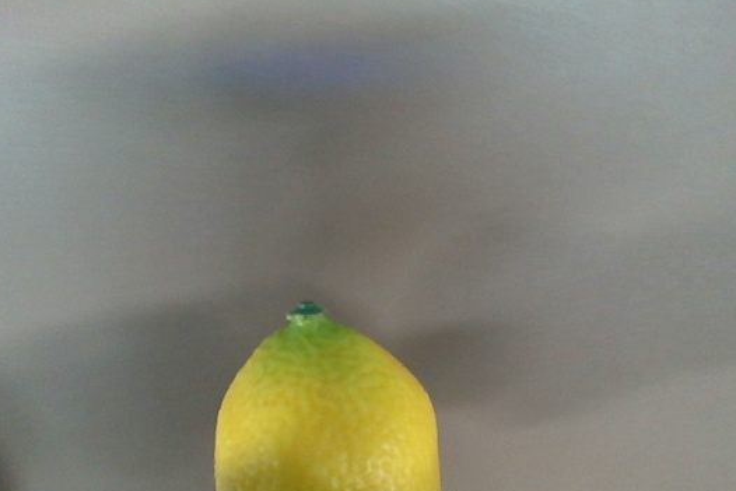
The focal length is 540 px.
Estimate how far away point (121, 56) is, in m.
0.18
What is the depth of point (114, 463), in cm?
26.9
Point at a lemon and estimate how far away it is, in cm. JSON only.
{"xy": [328, 474], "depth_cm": 11.8}
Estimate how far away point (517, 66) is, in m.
0.17
